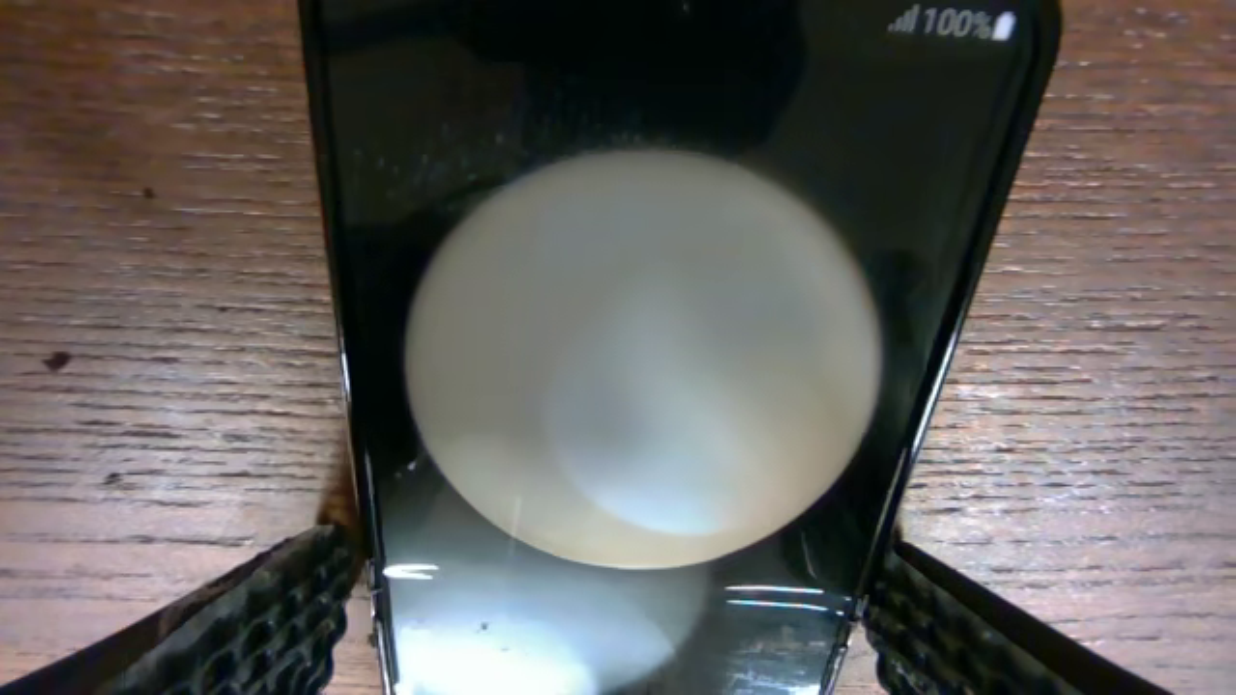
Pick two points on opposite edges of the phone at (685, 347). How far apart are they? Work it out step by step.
Physical span ≈ 7.6 cm
Opposite edges: (342, 347), (951, 347)
Apparent span = 951 - 342 = 609 px
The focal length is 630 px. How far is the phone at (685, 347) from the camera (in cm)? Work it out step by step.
Distance from the camera = focal length × physical span / apparent span = 630 × 7.6 / 609 = 7.9 cm
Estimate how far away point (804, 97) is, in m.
0.063
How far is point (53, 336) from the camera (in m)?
0.087
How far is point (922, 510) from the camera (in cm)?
9.5
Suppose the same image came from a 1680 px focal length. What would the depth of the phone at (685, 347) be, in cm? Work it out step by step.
Distance from the camera = focal length × physical span / apparent span = 1680 × 7.6 / 609 = 21.0 cm
